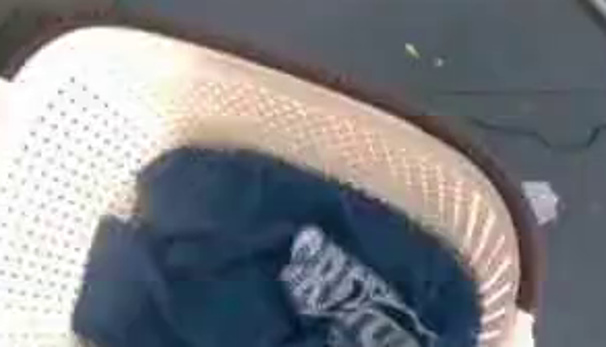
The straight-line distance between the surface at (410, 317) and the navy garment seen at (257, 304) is 9.2cm.
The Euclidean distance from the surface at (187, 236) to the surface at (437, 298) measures 15.7cm.
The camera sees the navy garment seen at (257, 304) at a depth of 43.0cm.
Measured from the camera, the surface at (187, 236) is 44.1cm away.
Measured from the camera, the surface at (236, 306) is 43.2cm away.
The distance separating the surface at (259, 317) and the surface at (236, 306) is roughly 1.6cm.
